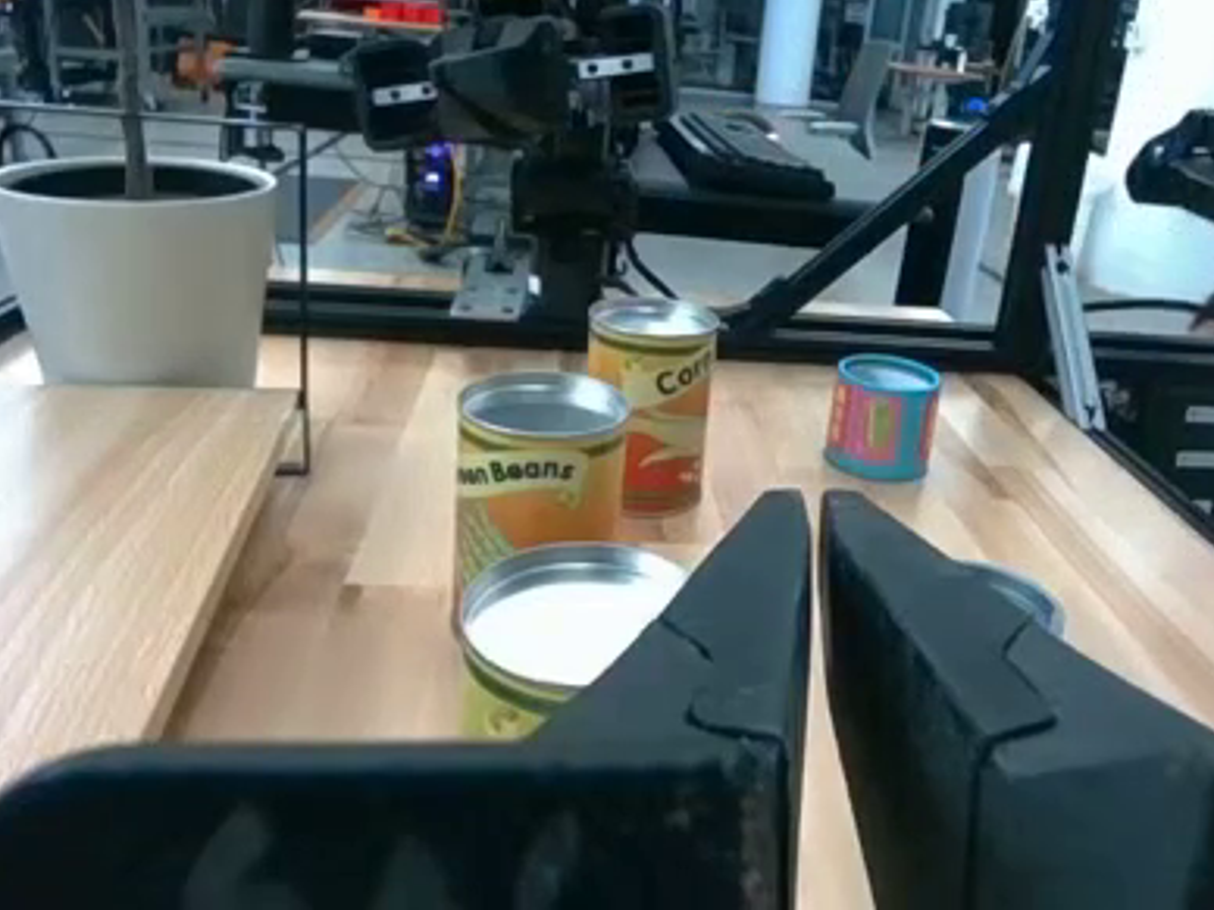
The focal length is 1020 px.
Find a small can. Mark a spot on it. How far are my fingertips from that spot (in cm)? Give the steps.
Where the fingertips would meet: pixel (816, 534), depth ≈ 11.0 cm
Small can: pixel (542, 420), depth ≈ 38.2 cm
Ahead = object depth − fingertip depth = 38.2 − 11.0 = 27.2 cm
Right of the fingertips ≈ -7.7 cm
Down from the fingertips ≈ 0.5 cm
Total distance = √(ahead² + right² + down²) = √(27.2² + (-7.7)² + 0.5²) = 28.3 cm
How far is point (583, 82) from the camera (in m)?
0.563
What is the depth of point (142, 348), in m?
0.503
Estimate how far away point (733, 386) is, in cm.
73.7
